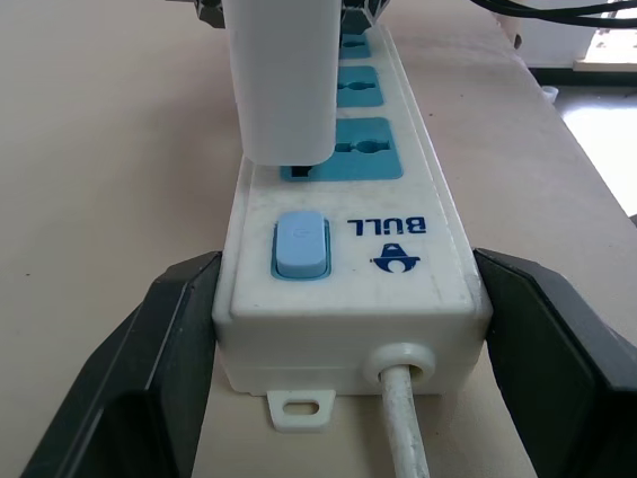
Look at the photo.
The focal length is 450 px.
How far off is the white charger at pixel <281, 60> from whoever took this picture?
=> About 0.086 meters.
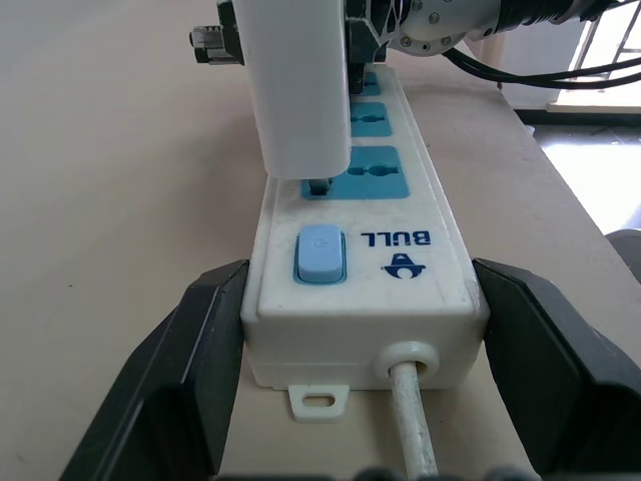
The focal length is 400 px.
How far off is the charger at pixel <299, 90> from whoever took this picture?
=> About 0.088 meters.
